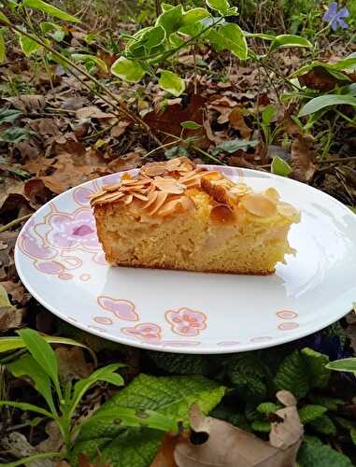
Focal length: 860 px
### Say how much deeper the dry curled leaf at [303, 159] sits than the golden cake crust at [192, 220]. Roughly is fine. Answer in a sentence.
With the golden cake crust at [192, 220] set to zero depth, the dry curled leaf at [303, 159] sits at 11 cm.

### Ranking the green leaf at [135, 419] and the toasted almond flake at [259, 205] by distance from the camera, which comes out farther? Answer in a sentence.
Ranking the green leaf at [135, 419] and the toasted almond flake at [259, 205] by depth, the farther comes out as the toasted almond flake.

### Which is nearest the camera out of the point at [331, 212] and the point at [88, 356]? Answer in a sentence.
Of the point at [88, 356] and the point at [331, 212], the one nearer the lens is the point at [88, 356].

